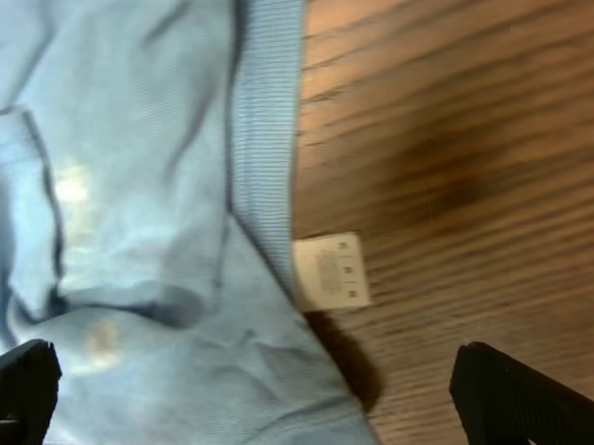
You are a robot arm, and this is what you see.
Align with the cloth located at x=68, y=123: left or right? Left
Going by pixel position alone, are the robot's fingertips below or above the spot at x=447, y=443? Above
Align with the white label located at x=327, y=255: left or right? Right
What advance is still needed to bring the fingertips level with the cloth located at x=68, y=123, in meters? About 0.061m
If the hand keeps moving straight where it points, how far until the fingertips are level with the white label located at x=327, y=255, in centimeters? About 5.2cm
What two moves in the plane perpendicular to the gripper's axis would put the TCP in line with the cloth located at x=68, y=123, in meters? 0.059m to the left and 0.040m up
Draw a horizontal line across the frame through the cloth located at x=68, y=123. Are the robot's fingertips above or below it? Below
